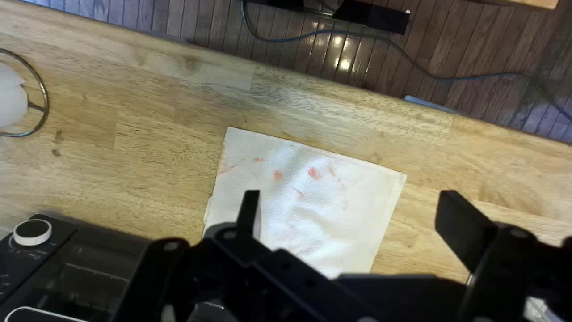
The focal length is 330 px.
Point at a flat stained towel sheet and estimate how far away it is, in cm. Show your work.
Pixel: (313, 201)
Edge pixels: (214, 182), (385, 230)
Span in pixels = √((385 − 214)² + (230 − 182)²) = 178 px
Real span ≈ 27.6 cm
Depth = focal length × real span / span in pixels = 330 × 27.6 / 178 = 51.2 cm
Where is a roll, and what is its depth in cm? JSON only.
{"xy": [11, 96], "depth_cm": 44.2}
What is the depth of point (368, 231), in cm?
51.7
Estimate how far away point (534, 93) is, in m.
1.329
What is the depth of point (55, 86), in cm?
46.4
